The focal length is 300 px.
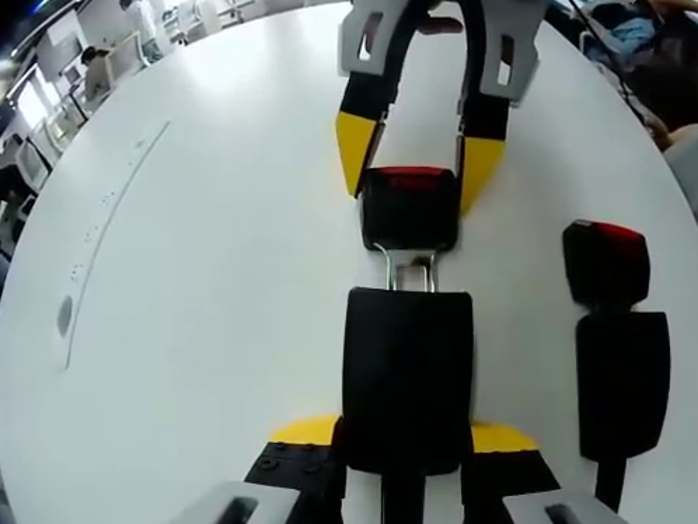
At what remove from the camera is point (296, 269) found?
0.157 metres

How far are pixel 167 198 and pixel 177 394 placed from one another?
0.150 metres

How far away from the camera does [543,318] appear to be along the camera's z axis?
0.125m

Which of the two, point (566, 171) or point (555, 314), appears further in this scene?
point (566, 171)

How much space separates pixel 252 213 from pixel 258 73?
0.214m

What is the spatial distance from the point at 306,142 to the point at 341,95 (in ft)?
0.212

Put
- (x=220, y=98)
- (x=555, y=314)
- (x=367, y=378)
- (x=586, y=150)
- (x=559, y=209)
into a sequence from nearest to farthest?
(x=367, y=378) < (x=555, y=314) < (x=559, y=209) < (x=586, y=150) < (x=220, y=98)

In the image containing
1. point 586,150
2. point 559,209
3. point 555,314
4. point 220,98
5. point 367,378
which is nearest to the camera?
point 367,378

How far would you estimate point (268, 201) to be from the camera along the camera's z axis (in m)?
0.183

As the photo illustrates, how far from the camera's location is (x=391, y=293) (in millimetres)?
116

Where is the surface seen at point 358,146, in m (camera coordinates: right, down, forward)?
(0.003, -0.061, 0.148)

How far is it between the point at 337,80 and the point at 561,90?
0.230 m

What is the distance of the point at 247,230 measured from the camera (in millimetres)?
175

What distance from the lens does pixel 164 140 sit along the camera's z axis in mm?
251

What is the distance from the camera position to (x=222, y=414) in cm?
12.7

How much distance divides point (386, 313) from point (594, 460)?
0.420 ft

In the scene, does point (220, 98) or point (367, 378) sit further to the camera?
point (220, 98)

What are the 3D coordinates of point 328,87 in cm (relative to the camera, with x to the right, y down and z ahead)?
(-2.4, -15.8, 23.8)

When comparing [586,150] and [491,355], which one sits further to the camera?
[586,150]

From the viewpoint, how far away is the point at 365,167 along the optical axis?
15.7cm

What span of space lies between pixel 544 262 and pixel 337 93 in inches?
8.38

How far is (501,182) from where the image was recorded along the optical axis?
0.165 meters

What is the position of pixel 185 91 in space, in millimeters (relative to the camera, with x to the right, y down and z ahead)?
(-227, -224, 304)
